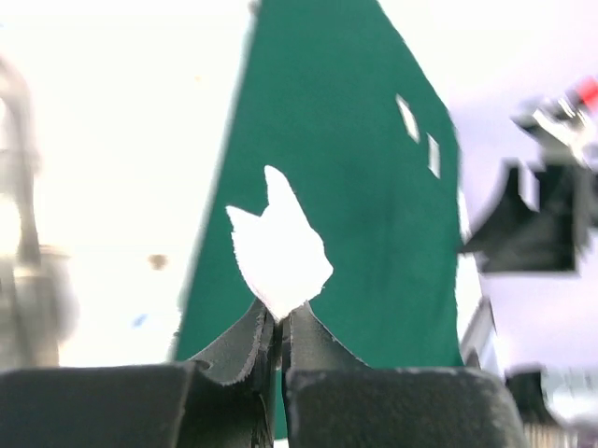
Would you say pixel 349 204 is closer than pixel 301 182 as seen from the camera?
No

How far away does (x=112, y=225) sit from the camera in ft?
0.74

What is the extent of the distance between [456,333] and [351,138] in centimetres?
45.1

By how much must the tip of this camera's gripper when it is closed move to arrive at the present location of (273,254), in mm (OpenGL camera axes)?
(-1, 16, 37)

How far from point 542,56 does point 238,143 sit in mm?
700

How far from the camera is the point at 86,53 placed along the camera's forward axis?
22.5 centimetres

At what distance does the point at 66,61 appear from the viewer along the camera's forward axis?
216 millimetres

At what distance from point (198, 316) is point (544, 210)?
31.2cm

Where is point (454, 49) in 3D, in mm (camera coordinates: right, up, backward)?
(325, 385, -784)

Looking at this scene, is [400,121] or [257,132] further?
[400,121]

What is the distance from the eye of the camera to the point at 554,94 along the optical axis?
0.71m

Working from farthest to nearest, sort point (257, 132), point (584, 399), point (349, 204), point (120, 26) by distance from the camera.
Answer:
point (584, 399) → point (349, 204) → point (257, 132) → point (120, 26)

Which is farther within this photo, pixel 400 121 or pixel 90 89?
pixel 400 121

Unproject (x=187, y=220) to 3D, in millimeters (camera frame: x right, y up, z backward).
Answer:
(-87, 5, -268)

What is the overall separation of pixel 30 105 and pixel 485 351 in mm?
926

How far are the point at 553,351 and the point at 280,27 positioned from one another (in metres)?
0.92

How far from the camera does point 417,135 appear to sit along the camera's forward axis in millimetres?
639

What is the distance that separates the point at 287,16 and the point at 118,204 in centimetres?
27.8

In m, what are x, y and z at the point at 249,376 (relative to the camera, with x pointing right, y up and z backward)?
(-0.010, -0.026, -0.062)

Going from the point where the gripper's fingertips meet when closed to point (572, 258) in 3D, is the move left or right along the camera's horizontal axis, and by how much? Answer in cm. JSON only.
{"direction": "right", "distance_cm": 25.0}

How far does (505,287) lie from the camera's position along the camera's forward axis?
0.87 meters

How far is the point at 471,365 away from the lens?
0.74 metres

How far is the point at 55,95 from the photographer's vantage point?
209mm

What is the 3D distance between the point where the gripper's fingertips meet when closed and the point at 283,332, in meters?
0.05

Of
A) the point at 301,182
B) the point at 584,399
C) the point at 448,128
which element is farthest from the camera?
the point at 448,128

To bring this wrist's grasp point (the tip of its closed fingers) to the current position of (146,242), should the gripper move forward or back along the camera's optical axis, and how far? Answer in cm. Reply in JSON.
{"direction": "forward", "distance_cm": 9.3}

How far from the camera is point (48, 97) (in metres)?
0.20
